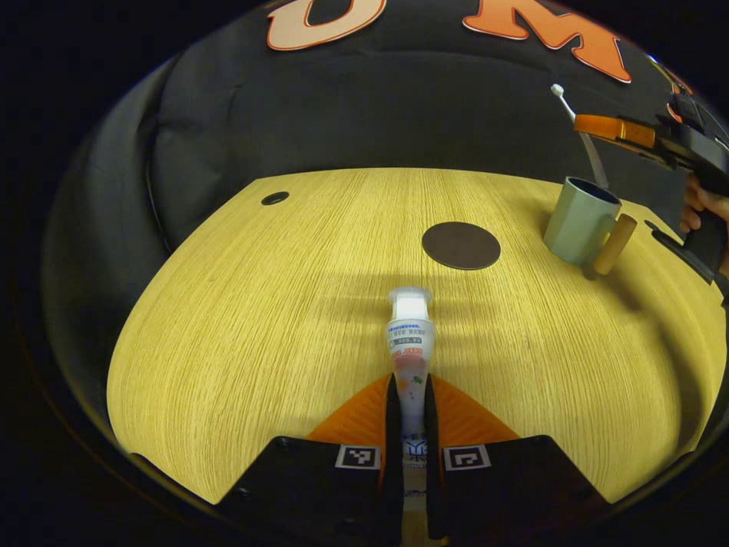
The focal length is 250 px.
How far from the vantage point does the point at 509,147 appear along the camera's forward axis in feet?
1.53

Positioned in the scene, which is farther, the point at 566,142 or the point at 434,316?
the point at 566,142

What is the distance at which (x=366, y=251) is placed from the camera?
32.5 centimetres

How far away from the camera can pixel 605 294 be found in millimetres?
203

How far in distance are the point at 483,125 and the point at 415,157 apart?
20.0cm

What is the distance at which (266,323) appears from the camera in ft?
0.82

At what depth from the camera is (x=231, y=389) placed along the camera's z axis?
0.629 feet

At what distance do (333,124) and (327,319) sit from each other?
1.817ft

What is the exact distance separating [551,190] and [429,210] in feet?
1.21

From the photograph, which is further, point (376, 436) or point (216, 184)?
point (216, 184)

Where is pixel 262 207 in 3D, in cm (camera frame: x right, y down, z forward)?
(-23.2, -16.3, 49.7)

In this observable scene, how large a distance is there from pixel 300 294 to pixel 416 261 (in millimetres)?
145

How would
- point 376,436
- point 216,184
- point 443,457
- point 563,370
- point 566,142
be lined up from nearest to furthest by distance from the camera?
point 443,457
point 376,436
point 563,370
point 566,142
point 216,184

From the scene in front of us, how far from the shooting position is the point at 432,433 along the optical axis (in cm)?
7.5

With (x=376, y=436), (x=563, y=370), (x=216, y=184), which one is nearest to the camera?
(x=376, y=436)

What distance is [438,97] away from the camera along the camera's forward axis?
16.29 inches

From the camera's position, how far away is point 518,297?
0.751ft

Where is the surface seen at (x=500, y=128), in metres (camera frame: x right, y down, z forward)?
(0.309, -0.414, 0.436)

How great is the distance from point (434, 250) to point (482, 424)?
10.08 inches

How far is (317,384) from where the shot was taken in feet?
0.63

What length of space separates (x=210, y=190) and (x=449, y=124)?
2.328 feet

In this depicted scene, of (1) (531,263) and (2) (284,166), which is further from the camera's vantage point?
(2) (284,166)

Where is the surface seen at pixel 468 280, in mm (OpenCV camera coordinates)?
(117, 9, 258)
